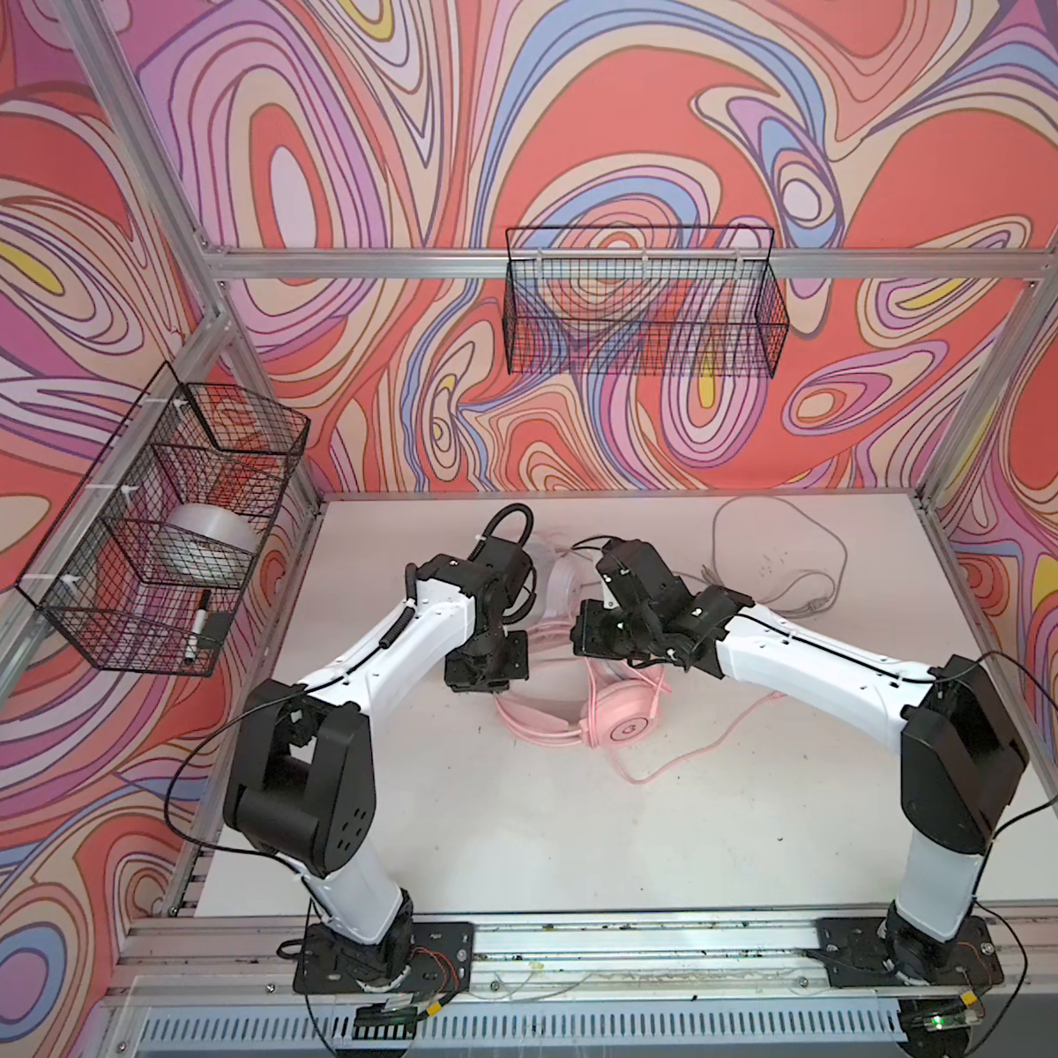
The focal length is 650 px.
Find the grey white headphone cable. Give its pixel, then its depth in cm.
(845, 564), 114.1 cm
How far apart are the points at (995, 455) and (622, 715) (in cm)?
80.1
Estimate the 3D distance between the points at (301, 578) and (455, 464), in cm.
34.3
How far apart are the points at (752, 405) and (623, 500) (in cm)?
30.0
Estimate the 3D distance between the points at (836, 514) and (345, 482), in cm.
94.6
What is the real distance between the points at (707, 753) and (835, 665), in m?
0.423
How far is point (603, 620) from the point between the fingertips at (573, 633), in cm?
10.7
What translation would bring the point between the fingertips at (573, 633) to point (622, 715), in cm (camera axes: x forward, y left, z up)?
-7.1, -6.3, -9.2
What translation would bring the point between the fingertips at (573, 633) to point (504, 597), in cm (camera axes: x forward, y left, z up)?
-17.8, 6.7, 5.9
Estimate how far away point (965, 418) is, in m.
1.143
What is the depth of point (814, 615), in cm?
106.6
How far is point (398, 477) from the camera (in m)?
1.247
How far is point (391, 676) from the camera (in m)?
0.517
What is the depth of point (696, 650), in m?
0.623
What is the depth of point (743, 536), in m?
1.186
